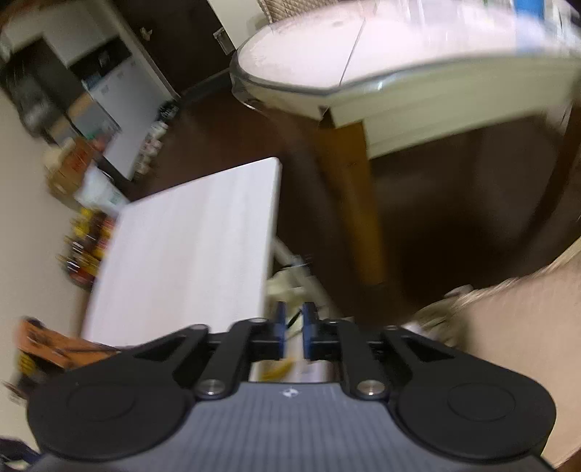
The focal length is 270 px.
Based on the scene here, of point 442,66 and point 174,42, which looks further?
point 174,42

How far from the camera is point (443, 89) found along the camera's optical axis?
328mm

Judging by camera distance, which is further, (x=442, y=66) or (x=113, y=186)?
(x=113, y=186)

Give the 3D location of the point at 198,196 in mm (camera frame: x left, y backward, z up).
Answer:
(156, -413, 83)

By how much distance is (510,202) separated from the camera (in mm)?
872

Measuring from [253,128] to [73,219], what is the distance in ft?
5.260

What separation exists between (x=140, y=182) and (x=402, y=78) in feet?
7.697

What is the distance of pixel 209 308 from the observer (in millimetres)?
302

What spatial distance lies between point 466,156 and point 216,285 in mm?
1299

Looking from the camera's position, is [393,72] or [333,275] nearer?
[393,72]

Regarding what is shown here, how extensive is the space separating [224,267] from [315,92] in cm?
26.8

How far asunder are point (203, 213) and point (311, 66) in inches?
11.26

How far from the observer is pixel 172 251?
1.247 ft

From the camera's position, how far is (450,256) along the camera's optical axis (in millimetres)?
896

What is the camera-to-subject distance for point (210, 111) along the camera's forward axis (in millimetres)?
2254

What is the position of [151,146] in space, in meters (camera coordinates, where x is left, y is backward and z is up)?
(1.407, -2.244, 1.002)

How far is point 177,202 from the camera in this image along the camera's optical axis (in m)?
0.435

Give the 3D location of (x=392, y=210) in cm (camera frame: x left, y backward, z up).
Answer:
(-41.8, -108.4, 16.1)

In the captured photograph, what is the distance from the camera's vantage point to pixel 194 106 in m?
2.513

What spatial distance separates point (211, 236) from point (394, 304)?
2.472ft

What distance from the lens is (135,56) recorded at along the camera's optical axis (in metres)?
2.212

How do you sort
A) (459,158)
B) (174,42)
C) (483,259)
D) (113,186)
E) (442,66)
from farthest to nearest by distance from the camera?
(174,42) → (113,186) → (459,158) → (483,259) → (442,66)

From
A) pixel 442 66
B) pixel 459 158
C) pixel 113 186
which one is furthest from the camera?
pixel 113 186
